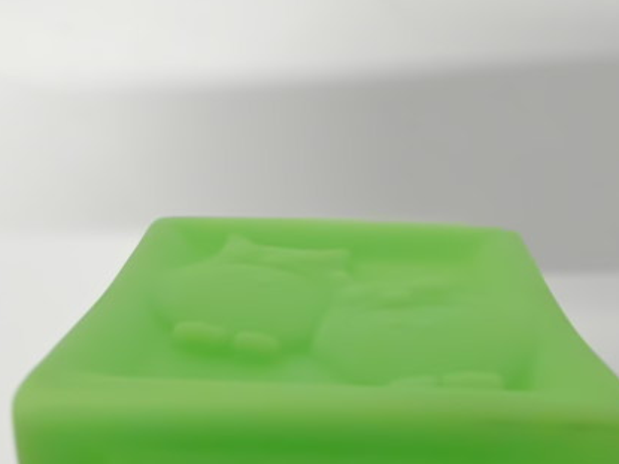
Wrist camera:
For the spot at (419, 461) and the spot at (336, 102), whose distance to the camera is larger?
The spot at (336, 102)
From the camera's point of view, is the spot at (549, 2) more than 10 centimetres away? Yes or no?
Yes
What distance separates the spot at (272, 208) from the camera, in cm?
22.0 centimetres
Estimate the distance between the camera and the spot at (373, 148). Use cm.
21.3 centimetres
Tell me the distance between the spot at (20, 221) and the spot at (272, 208). Use cm.
7.3 centimetres
The spot at (20, 221) is how far from the camera, in cm?
22.4 centimetres
Please report the distance between the lens and the spot at (479, 15). Use cm.
20.2 centimetres
